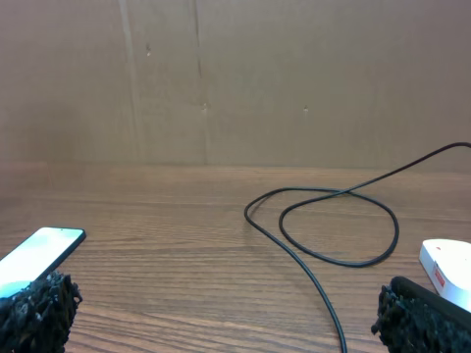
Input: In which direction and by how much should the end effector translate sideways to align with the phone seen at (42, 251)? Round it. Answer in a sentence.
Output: The lateral move that lines the hand up with the phone is 25 cm to the left.
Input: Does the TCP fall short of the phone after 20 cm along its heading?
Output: yes
